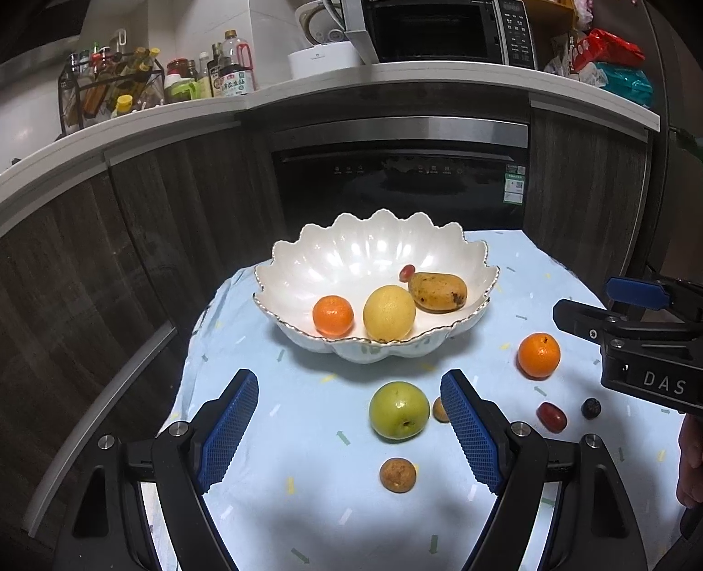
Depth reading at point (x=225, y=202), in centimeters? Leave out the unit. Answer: 57
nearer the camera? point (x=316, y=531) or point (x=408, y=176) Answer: point (x=316, y=531)
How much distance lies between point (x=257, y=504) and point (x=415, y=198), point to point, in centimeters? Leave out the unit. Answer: 59
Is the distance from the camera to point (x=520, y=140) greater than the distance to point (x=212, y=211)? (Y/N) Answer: N
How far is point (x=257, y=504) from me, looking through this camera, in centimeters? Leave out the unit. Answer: 16
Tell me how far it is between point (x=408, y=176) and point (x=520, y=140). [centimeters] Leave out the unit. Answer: 25
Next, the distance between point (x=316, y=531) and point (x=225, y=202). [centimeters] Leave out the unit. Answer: 62
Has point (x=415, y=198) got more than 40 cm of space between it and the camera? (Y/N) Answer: Y
